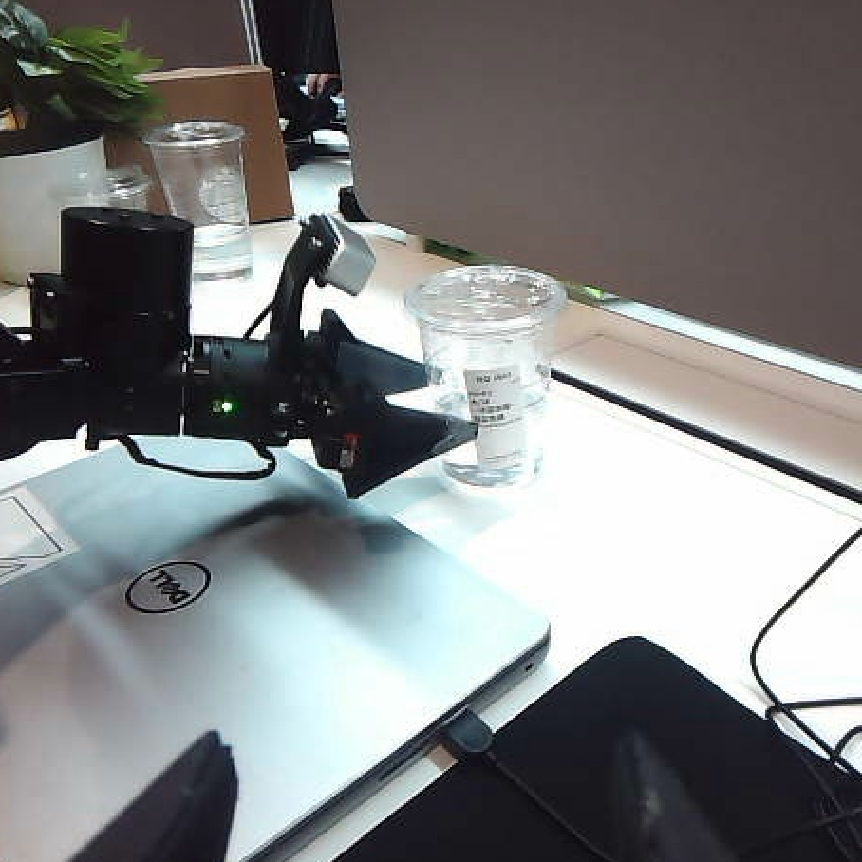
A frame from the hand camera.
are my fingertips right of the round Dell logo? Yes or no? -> yes
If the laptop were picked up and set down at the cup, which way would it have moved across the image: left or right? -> right
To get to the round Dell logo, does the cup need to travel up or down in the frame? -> down
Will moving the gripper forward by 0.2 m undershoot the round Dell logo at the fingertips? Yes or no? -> yes
